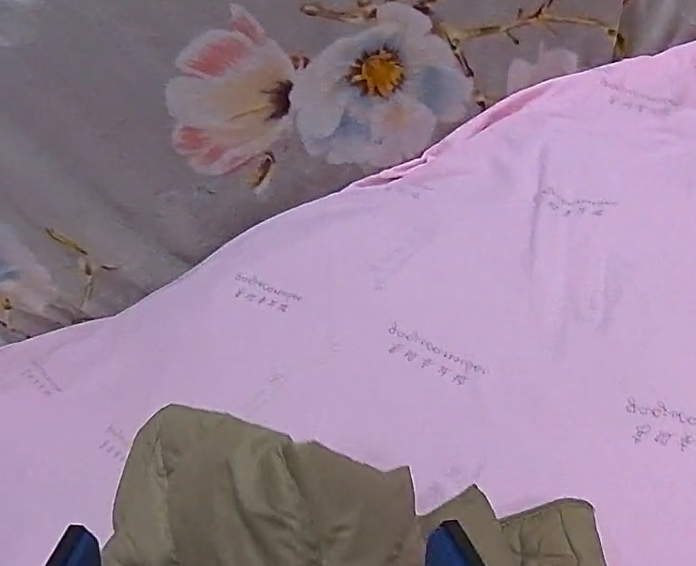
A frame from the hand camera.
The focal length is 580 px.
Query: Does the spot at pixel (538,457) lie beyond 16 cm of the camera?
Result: yes
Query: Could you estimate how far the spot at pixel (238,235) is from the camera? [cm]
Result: 78.4 cm
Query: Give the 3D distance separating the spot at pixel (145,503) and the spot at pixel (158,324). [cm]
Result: 53.0 cm
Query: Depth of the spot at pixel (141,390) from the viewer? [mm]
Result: 641 mm
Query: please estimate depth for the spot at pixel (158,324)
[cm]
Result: 72.0 cm
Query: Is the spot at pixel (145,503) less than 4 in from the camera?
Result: no
